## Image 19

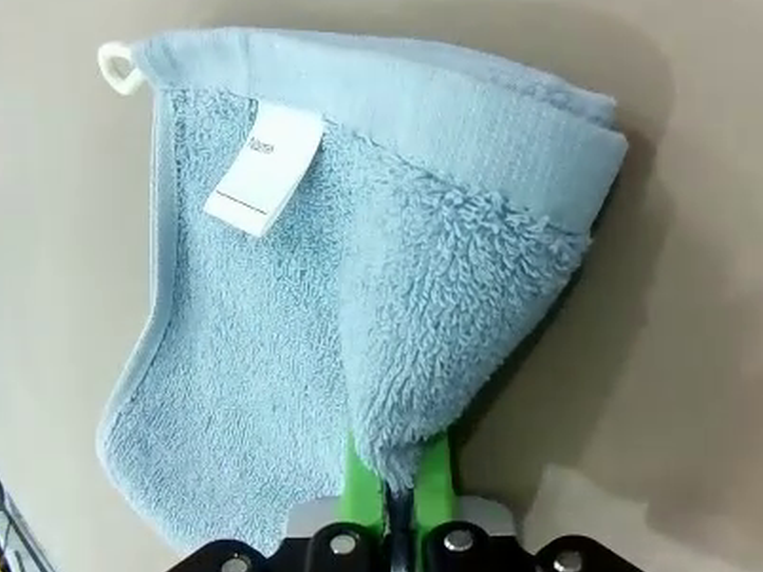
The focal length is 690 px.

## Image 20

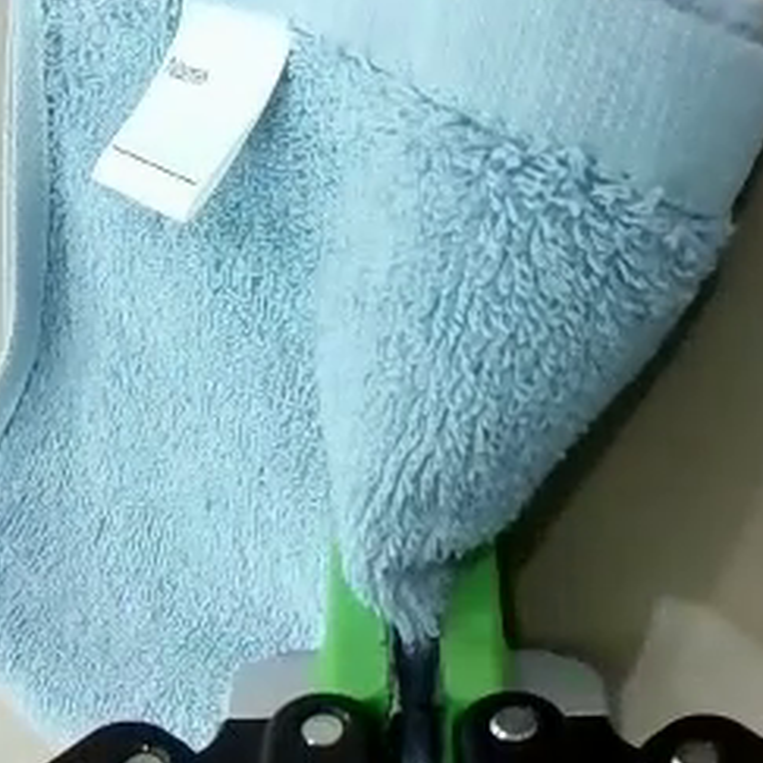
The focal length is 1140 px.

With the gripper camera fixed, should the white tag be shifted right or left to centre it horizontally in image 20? right
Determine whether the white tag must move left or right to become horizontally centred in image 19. right
